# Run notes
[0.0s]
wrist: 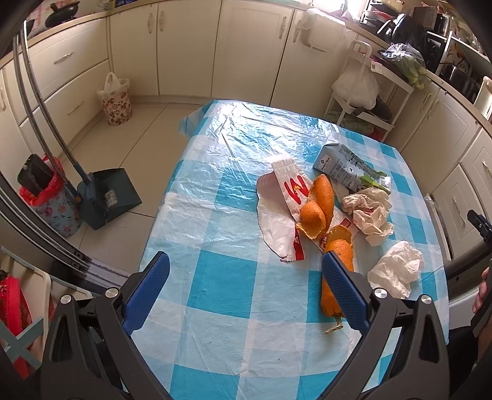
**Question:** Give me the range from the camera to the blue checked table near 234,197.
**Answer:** 0.218m

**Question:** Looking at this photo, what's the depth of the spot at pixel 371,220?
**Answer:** 0.201m

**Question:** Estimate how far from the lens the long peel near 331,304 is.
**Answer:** 0.143m

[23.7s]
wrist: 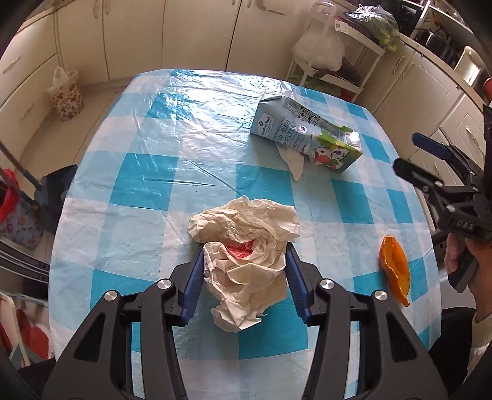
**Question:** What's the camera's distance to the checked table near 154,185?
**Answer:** 0.150m

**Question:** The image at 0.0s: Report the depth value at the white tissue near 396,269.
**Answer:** 0.177m

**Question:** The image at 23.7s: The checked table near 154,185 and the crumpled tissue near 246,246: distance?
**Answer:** 0.095m

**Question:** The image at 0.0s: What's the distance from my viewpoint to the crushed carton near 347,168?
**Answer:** 0.238m

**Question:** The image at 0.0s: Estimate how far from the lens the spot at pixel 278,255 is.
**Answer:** 0.185m

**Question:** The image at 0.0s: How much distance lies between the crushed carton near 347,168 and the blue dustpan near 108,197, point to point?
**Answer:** 0.815m

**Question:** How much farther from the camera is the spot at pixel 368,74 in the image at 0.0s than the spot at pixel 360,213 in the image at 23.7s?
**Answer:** 0.396m

